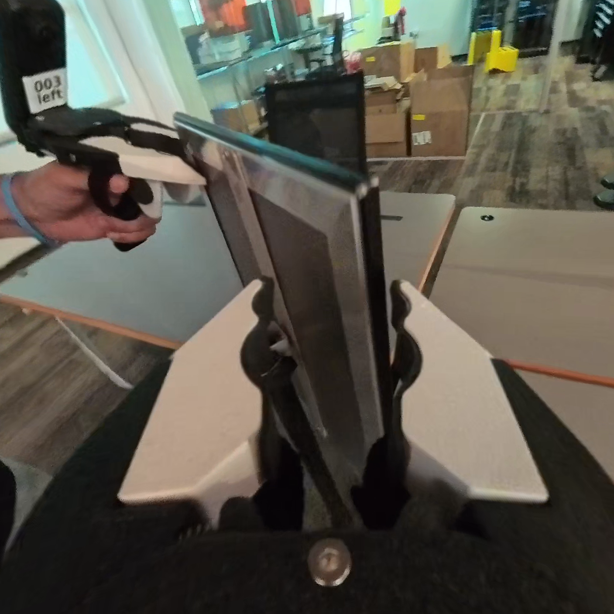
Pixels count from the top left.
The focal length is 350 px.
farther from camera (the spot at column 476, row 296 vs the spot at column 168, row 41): spot at column 168, row 41
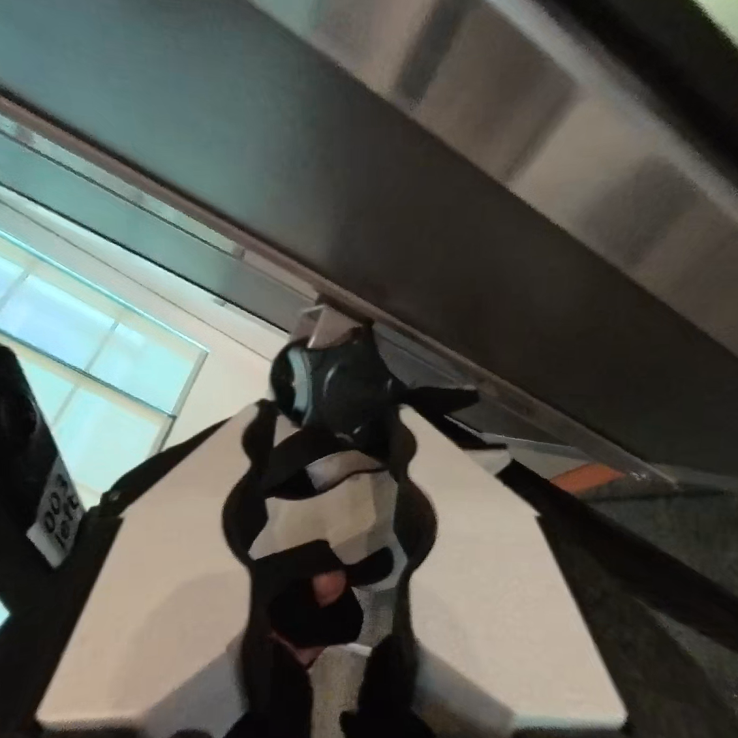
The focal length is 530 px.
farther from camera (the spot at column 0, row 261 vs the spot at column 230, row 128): spot at column 0, row 261
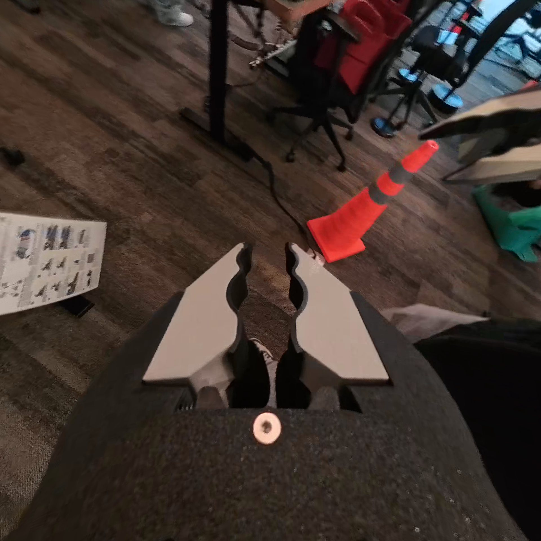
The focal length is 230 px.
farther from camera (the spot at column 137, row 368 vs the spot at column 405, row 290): spot at column 405, row 290
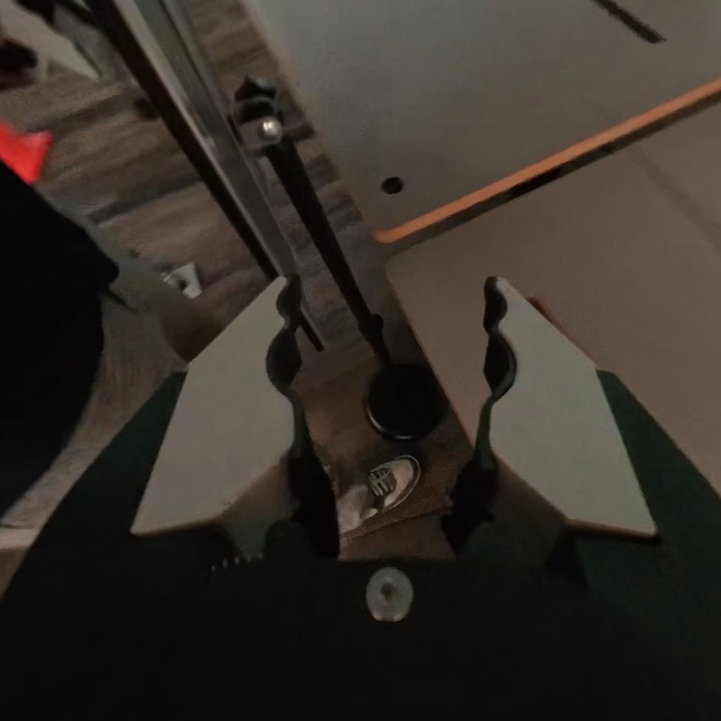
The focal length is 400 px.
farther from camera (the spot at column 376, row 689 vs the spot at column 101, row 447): spot at column 101, row 447
